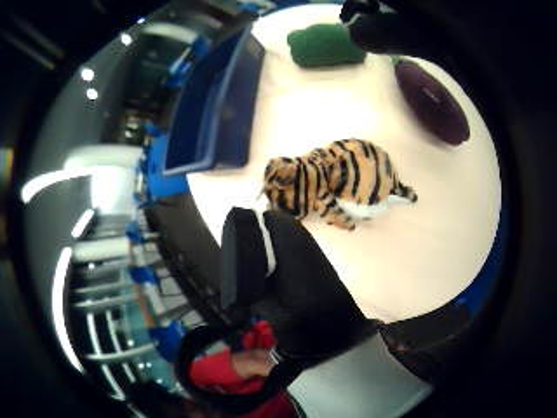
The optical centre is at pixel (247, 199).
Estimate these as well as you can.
### Identify whichever of the point at column 164, row 232 and the point at column 195, row 223 lies farther from the camera.
the point at column 164, row 232

### How far off is the point at column 322, row 239 from whoever took this picture (m)?
0.17 meters

### Now find how far the point at column 322, row 239 is from the point at column 201, row 274. Give it in m.
2.16 meters

